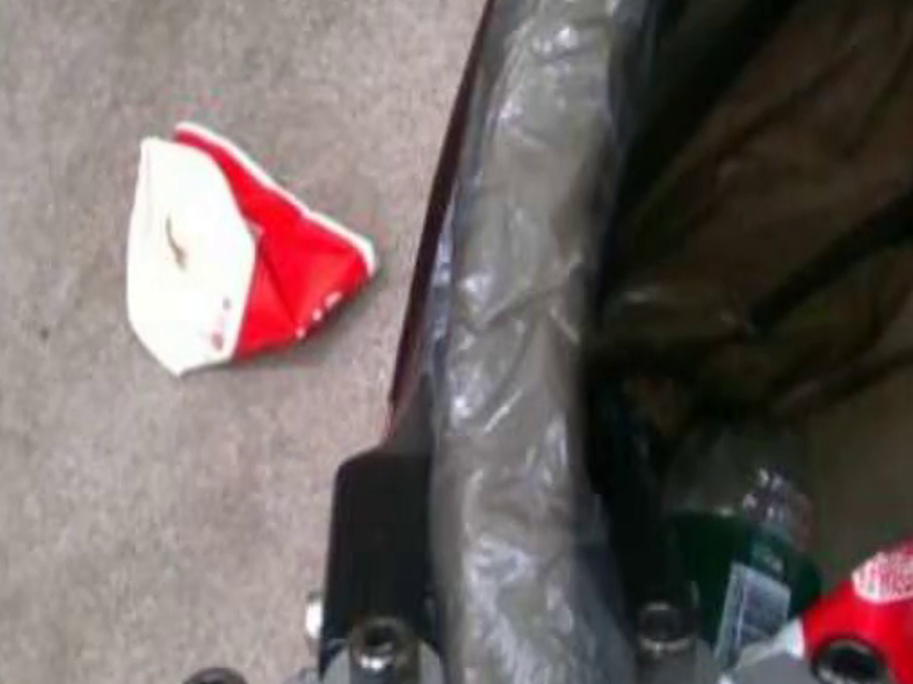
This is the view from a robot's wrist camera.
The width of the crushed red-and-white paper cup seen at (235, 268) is 12.7 centimeters.
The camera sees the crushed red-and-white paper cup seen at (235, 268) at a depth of 51.0 centimeters.
